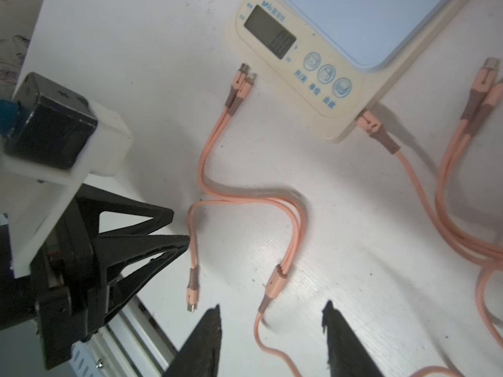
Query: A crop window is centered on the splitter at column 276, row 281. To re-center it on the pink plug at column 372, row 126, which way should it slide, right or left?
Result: Right.
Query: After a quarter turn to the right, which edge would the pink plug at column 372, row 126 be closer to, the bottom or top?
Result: Bottom.
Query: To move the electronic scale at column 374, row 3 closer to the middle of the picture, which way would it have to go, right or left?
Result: Left.
